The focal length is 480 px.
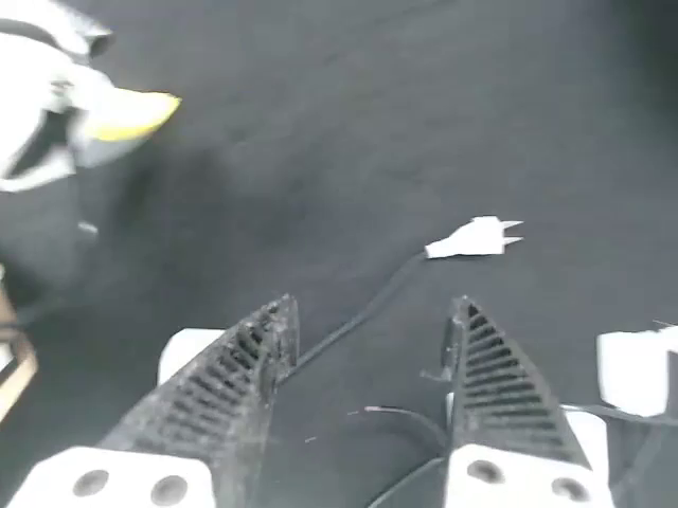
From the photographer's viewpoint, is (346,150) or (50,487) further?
(346,150)

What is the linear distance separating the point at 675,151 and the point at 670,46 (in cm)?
7.8

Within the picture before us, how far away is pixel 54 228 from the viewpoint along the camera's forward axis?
0.868ft

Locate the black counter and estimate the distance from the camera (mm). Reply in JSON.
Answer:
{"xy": [319, 159], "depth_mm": 295}

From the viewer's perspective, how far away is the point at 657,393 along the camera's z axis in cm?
33.9

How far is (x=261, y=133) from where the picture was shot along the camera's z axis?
0.288 m

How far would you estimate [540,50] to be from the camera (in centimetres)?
32.6

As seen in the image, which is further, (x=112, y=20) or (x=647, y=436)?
(x=647, y=436)

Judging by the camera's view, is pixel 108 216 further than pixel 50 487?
Yes

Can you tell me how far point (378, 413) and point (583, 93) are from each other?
256 mm

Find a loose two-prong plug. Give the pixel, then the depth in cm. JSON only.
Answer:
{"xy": [474, 238], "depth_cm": 30.9}

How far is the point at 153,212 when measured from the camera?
0.275 m

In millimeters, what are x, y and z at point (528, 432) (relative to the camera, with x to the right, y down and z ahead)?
(34, 32, 84)

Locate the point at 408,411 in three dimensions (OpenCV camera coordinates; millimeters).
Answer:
(48, 104, 306)

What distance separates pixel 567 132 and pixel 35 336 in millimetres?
352

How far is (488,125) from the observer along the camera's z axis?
31.7 centimetres

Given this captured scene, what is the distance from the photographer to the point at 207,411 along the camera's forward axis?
91mm

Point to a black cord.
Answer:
(363,315)

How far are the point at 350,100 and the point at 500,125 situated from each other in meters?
0.103

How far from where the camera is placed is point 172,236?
0.277 metres
